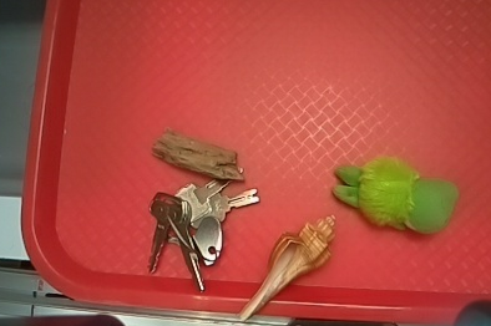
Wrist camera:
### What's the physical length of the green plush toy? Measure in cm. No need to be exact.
8 centimetres

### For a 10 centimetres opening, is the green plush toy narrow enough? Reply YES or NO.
YES

